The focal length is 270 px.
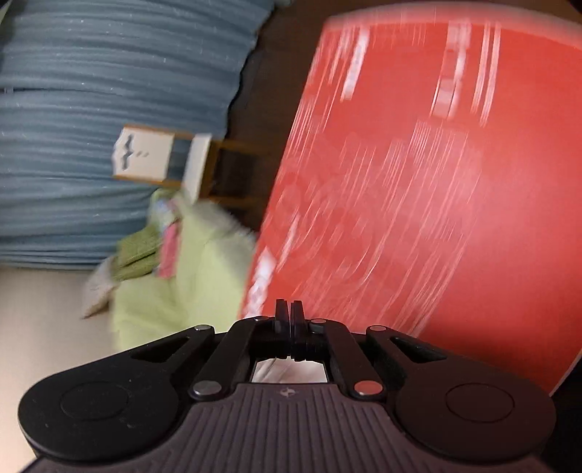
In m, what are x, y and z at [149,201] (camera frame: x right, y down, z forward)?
(-1.184, -0.391, 2.079)

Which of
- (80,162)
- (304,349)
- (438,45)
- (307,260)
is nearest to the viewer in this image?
(304,349)

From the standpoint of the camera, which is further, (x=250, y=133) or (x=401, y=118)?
(x=250, y=133)

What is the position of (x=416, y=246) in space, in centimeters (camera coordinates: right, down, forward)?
(10.4, 0.0, 20.4)

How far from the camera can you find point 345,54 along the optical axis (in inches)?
10.17

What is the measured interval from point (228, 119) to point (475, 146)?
2.371 meters

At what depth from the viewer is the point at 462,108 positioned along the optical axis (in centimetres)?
16.3

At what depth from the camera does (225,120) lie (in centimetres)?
214.3

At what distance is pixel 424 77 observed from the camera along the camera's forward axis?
18.5 centimetres

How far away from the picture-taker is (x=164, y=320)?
4.805 feet

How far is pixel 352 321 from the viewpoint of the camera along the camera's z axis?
0.255m

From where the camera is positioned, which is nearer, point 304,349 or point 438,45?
point 304,349

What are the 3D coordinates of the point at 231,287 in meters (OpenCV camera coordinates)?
(-0.223, 0.162, 1.048)

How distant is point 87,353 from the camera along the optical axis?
1332mm

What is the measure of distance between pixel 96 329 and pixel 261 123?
74.57 inches

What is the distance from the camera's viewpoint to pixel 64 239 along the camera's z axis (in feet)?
5.808

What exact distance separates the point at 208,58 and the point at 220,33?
0.258 m

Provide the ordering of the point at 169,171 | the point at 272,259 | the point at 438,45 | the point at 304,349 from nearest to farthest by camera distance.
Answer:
the point at 304,349 < the point at 438,45 < the point at 272,259 < the point at 169,171

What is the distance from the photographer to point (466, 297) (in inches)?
6.59

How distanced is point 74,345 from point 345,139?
6.594 feet

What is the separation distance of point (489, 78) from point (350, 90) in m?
0.154

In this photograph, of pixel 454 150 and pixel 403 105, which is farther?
pixel 403 105

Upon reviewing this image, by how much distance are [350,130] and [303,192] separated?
9.5 cm
